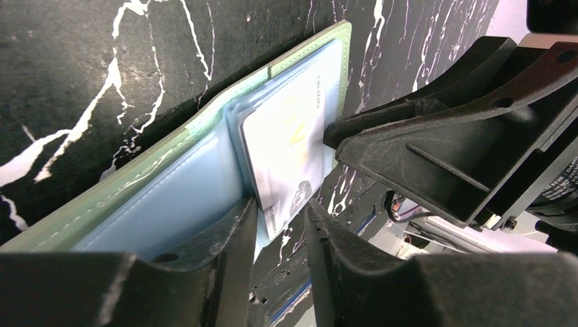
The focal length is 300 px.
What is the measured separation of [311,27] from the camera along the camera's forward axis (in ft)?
0.450

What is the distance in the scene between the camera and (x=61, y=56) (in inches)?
2.69

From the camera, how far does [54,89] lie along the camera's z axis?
70 millimetres

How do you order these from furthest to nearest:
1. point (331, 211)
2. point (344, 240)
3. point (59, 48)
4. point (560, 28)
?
point (331, 211) → point (560, 28) → point (344, 240) → point (59, 48)

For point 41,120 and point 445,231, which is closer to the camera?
point 41,120

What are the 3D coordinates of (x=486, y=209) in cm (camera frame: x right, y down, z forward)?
(10.9, 2.3, 15.7)

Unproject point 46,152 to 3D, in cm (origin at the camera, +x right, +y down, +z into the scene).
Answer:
(-6.0, -0.3, 7.4)

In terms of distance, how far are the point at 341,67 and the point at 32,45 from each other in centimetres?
13.2

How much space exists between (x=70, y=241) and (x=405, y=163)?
14.3 centimetres

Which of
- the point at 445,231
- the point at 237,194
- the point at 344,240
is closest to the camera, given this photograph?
the point at 344,240

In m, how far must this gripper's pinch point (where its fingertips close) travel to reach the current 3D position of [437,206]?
0.086

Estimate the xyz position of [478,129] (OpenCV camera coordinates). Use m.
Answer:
(0.099, -0.019, 0.148)

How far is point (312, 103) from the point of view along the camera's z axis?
0.482 ft

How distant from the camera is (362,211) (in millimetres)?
351

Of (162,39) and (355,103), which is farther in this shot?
(355,103)

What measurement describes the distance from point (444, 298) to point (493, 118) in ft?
0.494

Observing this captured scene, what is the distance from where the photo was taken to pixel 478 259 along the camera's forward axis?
33mm

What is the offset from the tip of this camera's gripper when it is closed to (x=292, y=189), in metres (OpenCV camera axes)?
(0.007, -0.005, 0.016)

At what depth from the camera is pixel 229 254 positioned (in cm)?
7.9

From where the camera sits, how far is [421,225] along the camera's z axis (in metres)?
0.793

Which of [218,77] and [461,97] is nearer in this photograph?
[218,77]

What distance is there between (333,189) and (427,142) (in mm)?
104

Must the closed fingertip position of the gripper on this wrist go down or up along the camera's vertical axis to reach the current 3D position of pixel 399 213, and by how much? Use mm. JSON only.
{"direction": "down", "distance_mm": 62}

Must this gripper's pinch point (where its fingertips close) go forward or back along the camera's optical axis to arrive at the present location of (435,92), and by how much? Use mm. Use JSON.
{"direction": "forward", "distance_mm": 23}

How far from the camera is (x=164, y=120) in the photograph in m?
0.097
